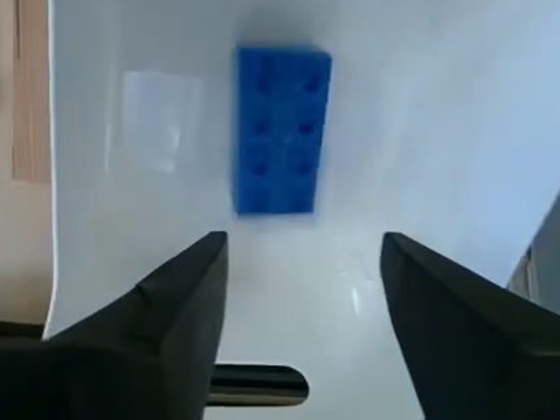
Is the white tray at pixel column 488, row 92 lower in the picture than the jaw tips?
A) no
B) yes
A)
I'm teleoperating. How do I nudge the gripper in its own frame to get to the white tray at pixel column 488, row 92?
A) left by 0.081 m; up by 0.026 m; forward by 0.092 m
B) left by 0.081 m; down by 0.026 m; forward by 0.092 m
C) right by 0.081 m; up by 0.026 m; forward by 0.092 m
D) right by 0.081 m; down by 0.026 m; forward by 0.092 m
C)
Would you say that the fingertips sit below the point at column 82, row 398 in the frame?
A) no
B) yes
A)
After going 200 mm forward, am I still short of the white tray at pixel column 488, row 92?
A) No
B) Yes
A)
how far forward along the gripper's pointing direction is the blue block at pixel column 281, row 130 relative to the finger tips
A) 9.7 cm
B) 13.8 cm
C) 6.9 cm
C)
